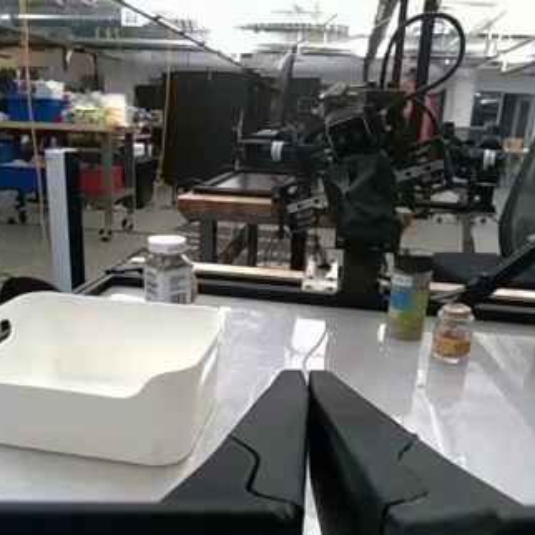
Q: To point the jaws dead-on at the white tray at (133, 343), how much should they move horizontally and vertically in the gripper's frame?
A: Left: 5.0 inches, down: 5.7 inches.
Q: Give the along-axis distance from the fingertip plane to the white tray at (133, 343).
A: Roughly 13.8 inches.
